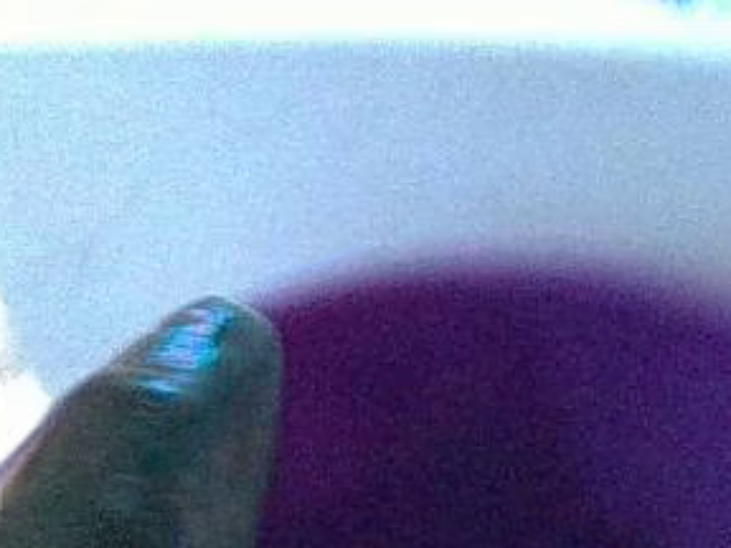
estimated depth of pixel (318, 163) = 12.7 inches
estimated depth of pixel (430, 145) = 12.2 inches
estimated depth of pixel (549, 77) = 11.4 inches
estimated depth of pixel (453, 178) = 12.4 inches
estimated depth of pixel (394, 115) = 12.1 inches
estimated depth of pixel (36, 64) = 12.8 inches
